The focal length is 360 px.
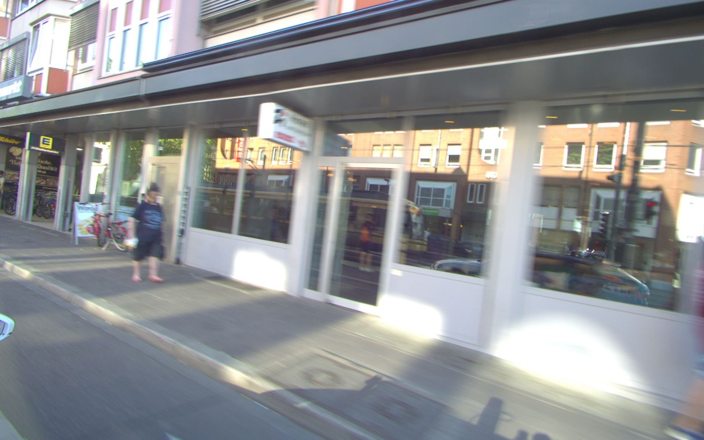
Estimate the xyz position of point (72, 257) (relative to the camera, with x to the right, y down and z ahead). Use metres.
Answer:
(-6.34, 0.59, 8.14)

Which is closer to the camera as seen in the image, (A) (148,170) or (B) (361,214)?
(A) (148,170)

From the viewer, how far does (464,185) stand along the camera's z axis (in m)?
12.0

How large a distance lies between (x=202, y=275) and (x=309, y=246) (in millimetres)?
2722

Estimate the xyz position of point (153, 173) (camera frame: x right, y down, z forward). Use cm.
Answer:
(-474, -128, 858)

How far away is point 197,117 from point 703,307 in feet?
25.2

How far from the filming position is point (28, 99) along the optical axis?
1042 centimetres

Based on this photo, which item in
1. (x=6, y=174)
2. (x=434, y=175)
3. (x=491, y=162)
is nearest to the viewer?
(x=491, y=162)

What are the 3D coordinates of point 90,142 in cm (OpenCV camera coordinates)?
(-762, -244, 1047)

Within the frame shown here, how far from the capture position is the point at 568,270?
24.9ft

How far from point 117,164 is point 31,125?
11.1 feet

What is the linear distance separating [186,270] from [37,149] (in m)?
7.44

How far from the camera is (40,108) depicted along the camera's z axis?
9.48m

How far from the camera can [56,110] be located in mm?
9053

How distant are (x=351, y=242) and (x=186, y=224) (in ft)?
25.9

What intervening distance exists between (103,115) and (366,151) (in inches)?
233

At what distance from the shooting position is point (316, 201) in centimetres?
603

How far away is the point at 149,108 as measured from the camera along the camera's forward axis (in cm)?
706

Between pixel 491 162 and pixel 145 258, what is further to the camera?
pixel 491 162

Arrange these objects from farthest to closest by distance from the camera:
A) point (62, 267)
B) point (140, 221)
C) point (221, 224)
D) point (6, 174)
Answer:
point (6, 174) → point (221, 224) → point (62, 267) → point (140, 221)

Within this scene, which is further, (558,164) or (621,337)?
(558,164)

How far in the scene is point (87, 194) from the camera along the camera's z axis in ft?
34.4

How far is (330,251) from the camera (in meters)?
5.60
